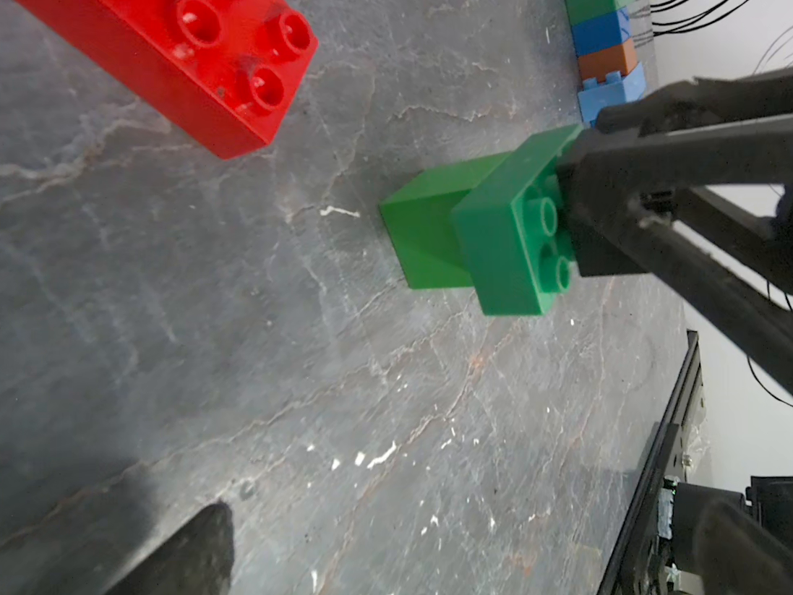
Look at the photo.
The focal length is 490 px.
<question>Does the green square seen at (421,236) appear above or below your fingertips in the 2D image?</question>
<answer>The green square seen at (421,236) appears above the fingertips in the 2D image.</answer>
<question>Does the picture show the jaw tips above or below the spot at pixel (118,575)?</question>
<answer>In the picture, the jaw tips are above the spot at pixel (118,575).</answer>
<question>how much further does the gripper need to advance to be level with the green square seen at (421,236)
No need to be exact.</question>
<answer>8 centimetres or so.</answer>
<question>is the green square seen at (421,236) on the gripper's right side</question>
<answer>No</answer>
